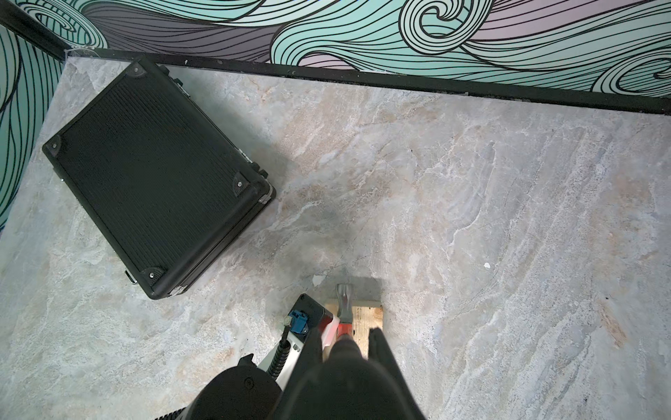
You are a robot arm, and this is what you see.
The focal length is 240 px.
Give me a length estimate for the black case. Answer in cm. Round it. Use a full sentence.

The estimate for the length of the black case is 30 cm.

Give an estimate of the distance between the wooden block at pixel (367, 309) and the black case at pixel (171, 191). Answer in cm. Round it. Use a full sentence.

From the wooden block at pixel (367, 309) to the black case at pixel (171, 191) it is 31 cm.

